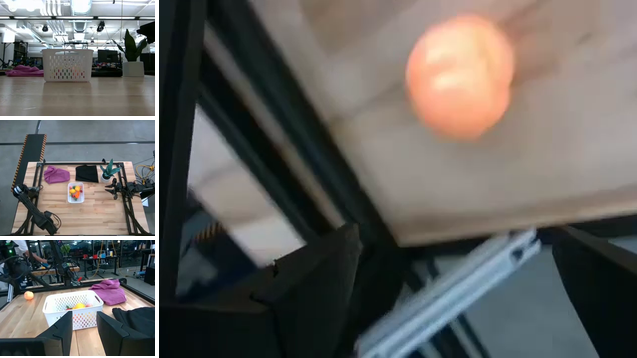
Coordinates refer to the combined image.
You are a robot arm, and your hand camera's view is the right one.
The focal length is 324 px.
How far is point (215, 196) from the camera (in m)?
0.326
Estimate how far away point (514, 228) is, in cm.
25.1
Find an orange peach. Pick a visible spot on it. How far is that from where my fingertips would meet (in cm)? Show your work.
Where the fingertips would meet: pixel (457, 238), depth ≈ 11.0 cm
Orange peach: pixel (460, 74), depth ≈ 14.5 cm
Forward = object depth - fingertip depth = 14.5 - 11.0 = 3.5 cm
Right of the fingertips ≈ 0.5 cm
Down from the fingertips ≈ -6.8 cm
Distance = √(forward² + right² + down²) = √(3.5² + 0.5² + (-6.8)²) = 7.7 cm
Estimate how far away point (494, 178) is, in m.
0.227
